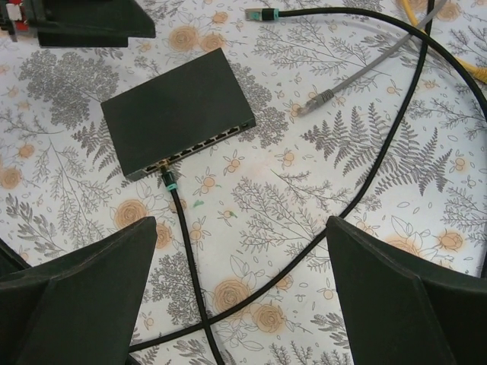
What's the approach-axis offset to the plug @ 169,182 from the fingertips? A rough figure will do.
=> The plug @ 169,182: 5in.
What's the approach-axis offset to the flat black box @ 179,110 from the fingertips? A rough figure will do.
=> The flat black box @ 179,110: 8in.
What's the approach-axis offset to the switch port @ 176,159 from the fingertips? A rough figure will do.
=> The switch port @ 176,159: 6in.
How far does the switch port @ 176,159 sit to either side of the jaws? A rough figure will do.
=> Estimate: 3in left.
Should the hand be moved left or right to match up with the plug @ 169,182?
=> Going by the photo, left.
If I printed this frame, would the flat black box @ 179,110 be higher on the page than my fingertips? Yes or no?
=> Yes.
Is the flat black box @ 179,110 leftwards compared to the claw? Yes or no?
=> Yes
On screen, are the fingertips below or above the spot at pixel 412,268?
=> In the picture, the fingertips are above the spot at pixel 412,268.
